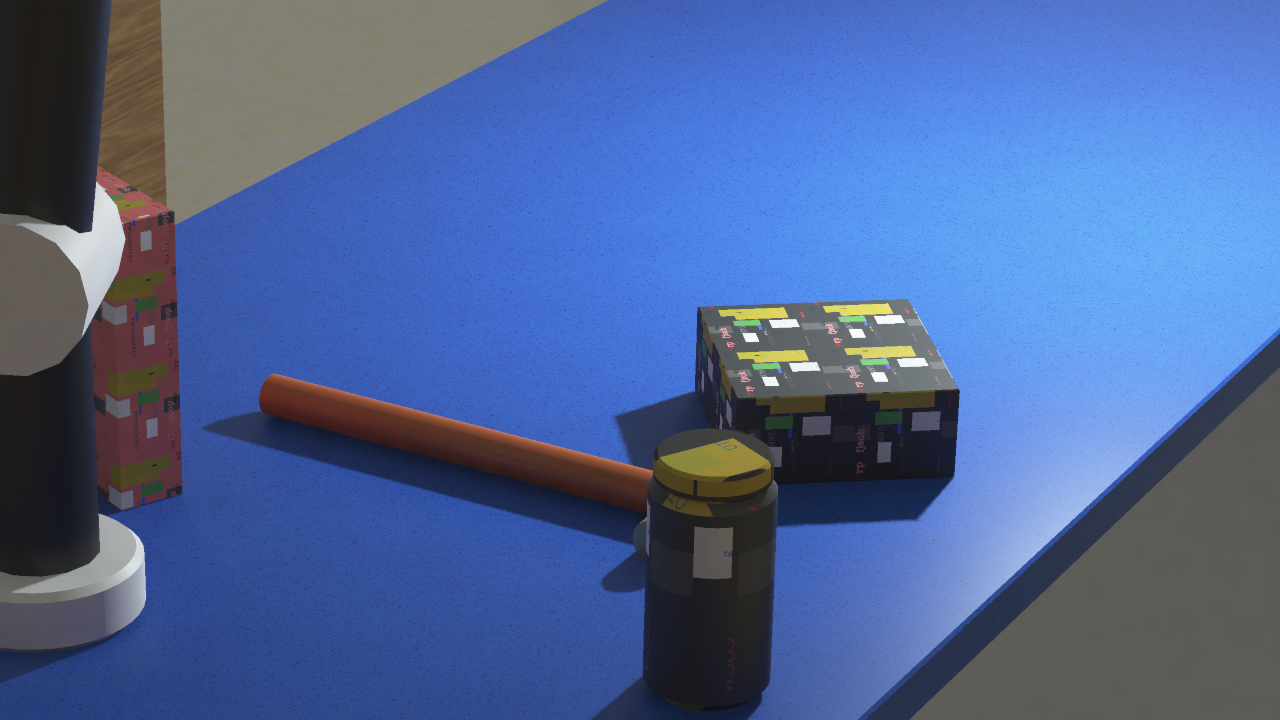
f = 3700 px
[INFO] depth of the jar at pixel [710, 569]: 1.86 meters.
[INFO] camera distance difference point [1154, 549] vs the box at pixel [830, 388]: 1.34 meters.
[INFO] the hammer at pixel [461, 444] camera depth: 2.14 meters.
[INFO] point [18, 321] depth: 1.87 meters.
